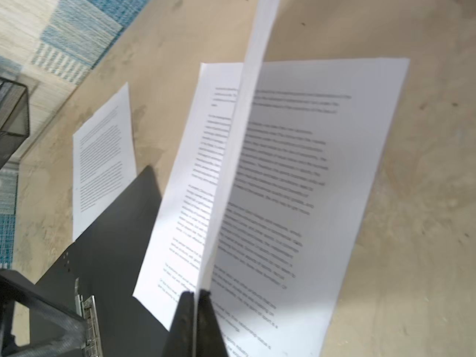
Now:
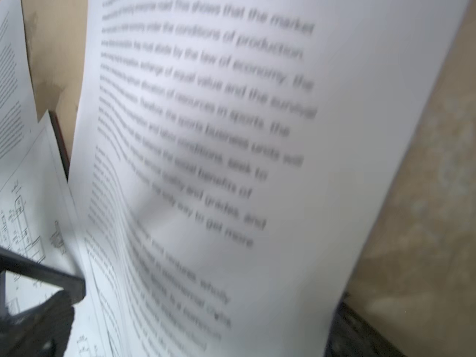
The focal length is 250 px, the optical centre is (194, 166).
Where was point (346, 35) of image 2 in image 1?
[331, 132]
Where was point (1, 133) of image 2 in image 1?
[103, 179]
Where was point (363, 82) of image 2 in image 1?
[340, 151]
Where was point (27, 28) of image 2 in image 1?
[136, 113]
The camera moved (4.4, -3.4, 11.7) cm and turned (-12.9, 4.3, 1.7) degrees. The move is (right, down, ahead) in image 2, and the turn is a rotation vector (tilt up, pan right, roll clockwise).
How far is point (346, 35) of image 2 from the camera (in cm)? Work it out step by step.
Match in image 1: (331, 132)
Lens distortion: small, but non-square pixels can throw off triangulation
Depth by eye: about 9.1 cm
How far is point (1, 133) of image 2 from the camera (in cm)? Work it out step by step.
Match in image 1: (103, 179)
Lens distortion: small
Without the rotation = (103, 179) rotated by (12.9, -4.3, -1.7) degrees = (79, 125)
Shift in x = 79 - 1 = 78 px
Pixels from centre = 79 - 194 = -115 px
Depth = (focal length * move right - pixels from centre * move ahead) / shift = (250 * 4.4 - (-115) * 11.7) / 78 = (1100 - (-1345.5)) / 78 = 2445.5 / 78 = 31.4 cm
